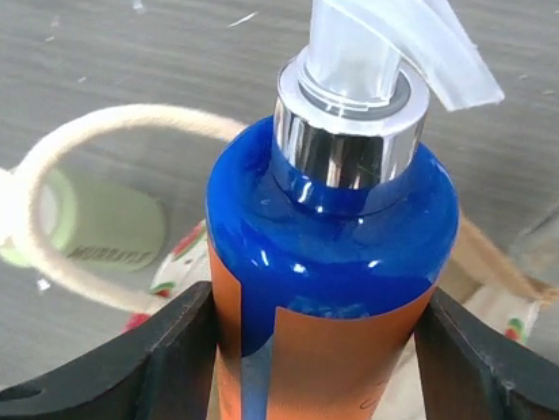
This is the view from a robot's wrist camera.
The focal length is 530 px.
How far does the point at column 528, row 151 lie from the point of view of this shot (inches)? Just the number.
15.1
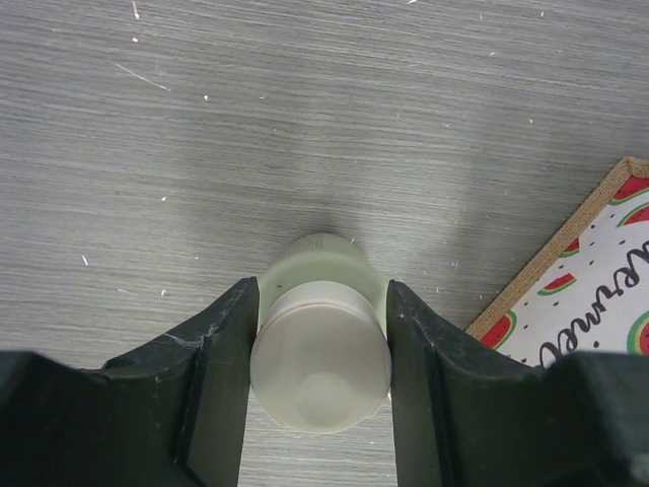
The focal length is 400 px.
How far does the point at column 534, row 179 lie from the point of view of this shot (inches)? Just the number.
11.2
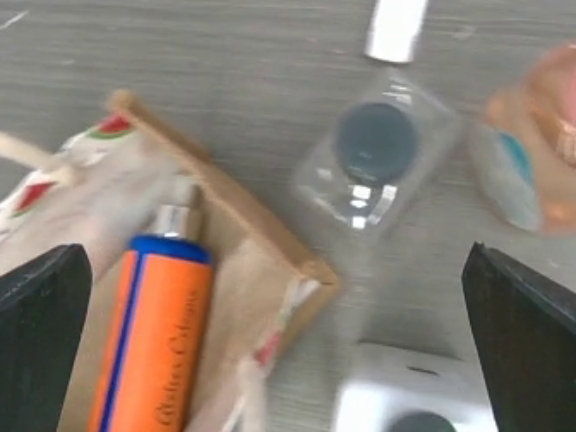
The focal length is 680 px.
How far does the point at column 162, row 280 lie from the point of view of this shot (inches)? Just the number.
16.2
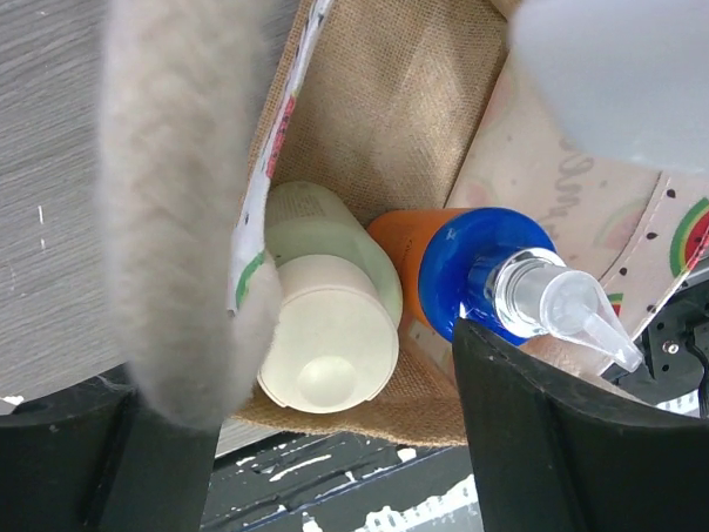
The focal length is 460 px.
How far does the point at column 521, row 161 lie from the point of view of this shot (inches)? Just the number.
9.5
